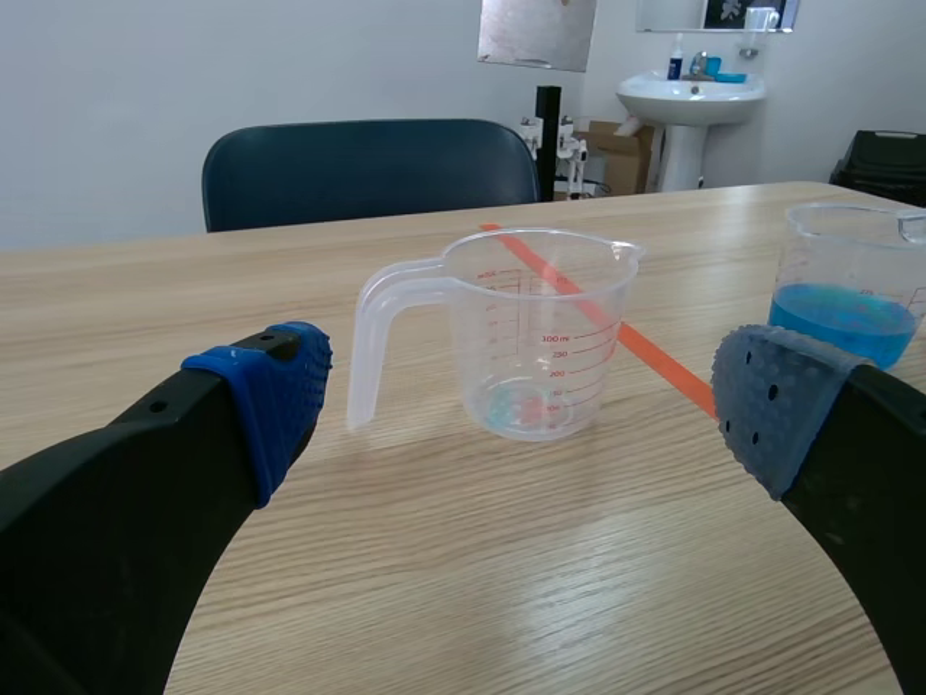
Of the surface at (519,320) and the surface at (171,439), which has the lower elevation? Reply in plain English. Of the surface at (519,320) and the surface at (171,439), the surface at (519,320) is lower.
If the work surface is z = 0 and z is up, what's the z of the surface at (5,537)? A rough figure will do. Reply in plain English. Measured up from the work surface, the surface at (5,537) is at 5 inches.
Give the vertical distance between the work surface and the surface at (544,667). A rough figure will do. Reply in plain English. The surface at (544,667) is 0 inches above the work surface.
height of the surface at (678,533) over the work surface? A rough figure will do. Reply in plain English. Measured up from the work surface, the surface at (678,533) is at 0 inches.
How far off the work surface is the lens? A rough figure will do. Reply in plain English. The camera is 7 inches above the work surface.
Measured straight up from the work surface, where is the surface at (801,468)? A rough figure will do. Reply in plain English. The surface at (801,468) is 5 inches above the work surface.
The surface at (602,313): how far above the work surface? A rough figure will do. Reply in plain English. Relative to the work surface, the height of the surface at (602,313) is 3 inches.
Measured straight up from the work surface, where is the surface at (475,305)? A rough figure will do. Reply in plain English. The surface at (475,305) is 3 inches above the work surface.
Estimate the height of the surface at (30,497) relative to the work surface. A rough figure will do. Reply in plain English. The surface at (30,497) is 5 inches above the work surface.
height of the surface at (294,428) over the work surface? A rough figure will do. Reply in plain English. Relative to the work surface, the height of the surface at (294,428) is 4 inches.
